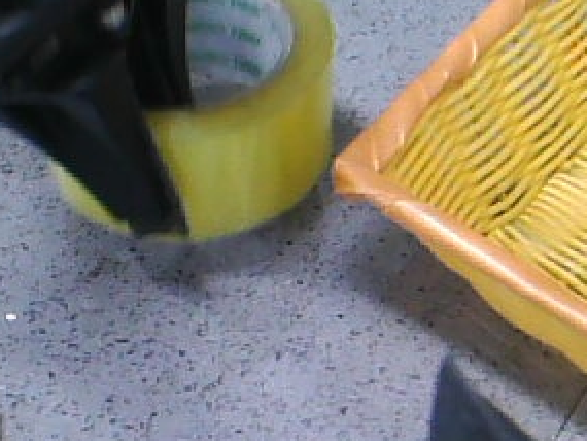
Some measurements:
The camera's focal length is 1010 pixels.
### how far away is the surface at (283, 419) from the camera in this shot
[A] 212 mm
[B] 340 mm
[B] 340 mm

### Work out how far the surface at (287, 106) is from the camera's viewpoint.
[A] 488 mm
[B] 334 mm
[B] 334 mm

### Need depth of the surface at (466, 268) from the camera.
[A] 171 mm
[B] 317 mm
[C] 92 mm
[B] 317 mm

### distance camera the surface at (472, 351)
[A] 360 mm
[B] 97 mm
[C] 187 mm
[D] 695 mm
[A] 360 mm

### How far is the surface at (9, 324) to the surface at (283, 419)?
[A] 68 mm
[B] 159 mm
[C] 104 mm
[C] 104 mm

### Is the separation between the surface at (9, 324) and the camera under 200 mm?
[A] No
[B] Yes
[A] No

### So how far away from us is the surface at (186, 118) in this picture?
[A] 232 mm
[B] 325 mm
[B] 325 mm

